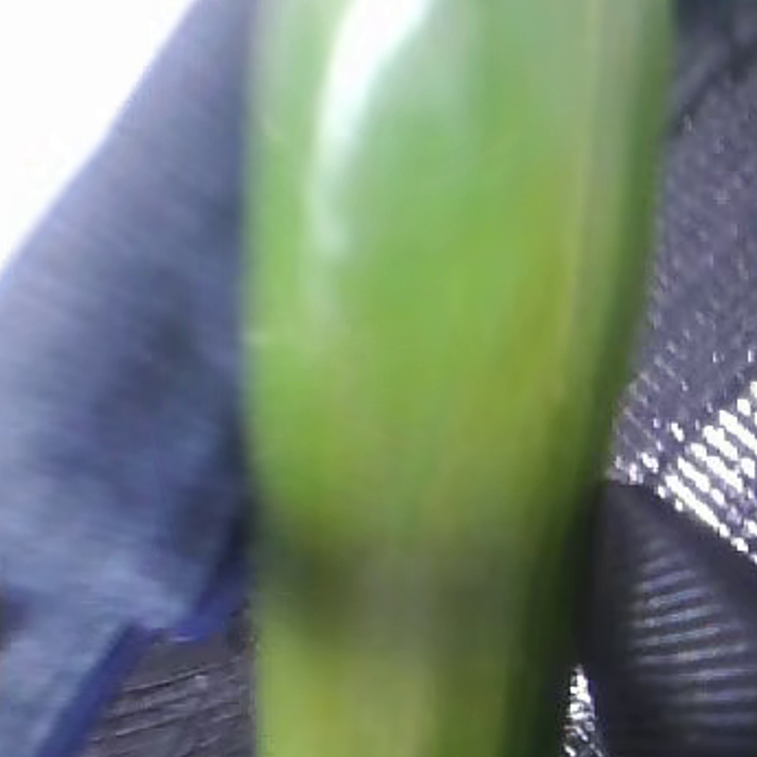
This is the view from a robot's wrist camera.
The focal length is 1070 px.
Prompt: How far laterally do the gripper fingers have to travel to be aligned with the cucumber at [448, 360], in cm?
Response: Right 1.6 cm

